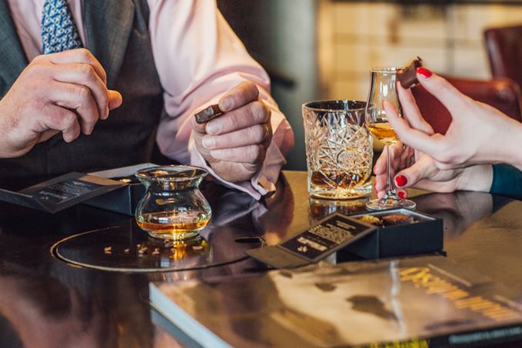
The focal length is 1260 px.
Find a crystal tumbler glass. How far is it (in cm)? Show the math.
Pixel: (337, 149)
Edges: (331, 101), (343, 198)
Apparent size = √((343 − 331)² + (198 − 101)²) = 98 px
Actual size ≈ 11.1 cm
Depth = focal length × actual size / apparent size = 1260 × 11.1 / 98 = 142.7 cm
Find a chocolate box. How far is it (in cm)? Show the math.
Pixel: (122, 193)
Edges: (101, 208), (151, 163)
Apparent size = √((151 − 101)² + (208 − 163)²) = 67 px
Actual size ≈ 7.5 cm
Depth = focal length × actual size / apparent size = 1260 × 7.5 / 67 = 141.0 cm
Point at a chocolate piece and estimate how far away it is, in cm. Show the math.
Pixel: (397, 219)
Edges: (381, 219), (413, 219)
Apparent size = 413 − 381 = 32 px
Actual size ≈ 3.0 cm
Depth = focal length × actual size / apparent size = 1260 × 3.0 / 32 = 118.1 cm
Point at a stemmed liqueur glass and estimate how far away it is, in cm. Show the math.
Pixel: (384, 130)
Edges: (380, 67), (389, 207)
Apparent size = √((389 − 380)² + (207 − 67)²) = 140 px
Actual size ≈ 15.1 cm
Depth = focal length × actual size / apparent size = 1260 × 15.1 / 140 = 135.9 cm
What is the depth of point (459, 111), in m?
1.262
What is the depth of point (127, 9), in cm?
176.7
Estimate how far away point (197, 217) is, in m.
1.258
